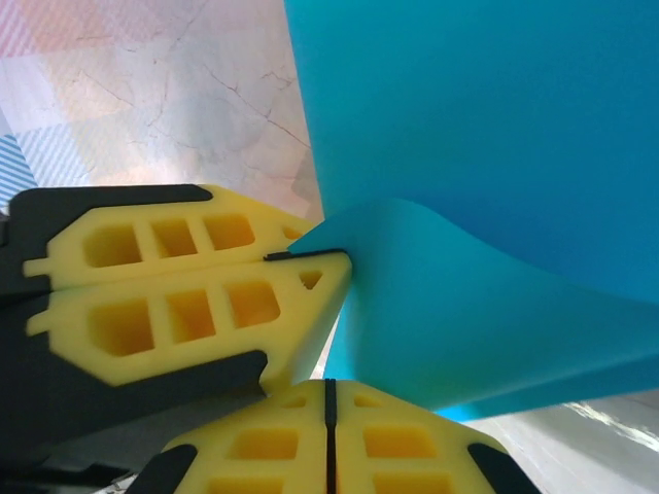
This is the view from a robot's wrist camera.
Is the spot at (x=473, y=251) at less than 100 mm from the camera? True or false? true
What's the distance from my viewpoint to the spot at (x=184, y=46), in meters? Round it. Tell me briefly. The distance from the camera to the spot at (x=184, y=46) is 0.12 m.
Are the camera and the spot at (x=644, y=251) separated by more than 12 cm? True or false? false
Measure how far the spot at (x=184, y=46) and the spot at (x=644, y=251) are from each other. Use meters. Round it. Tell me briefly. distance from the spot at (x=184, y=46) to the spot at (x=644, y=251) is roughly 0.13 m
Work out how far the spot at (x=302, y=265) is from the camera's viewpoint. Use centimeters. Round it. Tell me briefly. Seen from the camera, the spot at (x=302, y=265) lies at a depth of 9 cm.
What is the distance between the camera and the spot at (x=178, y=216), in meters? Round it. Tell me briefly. The spot at (x=178, y=216) appears at a camera distance of 0.09 m.
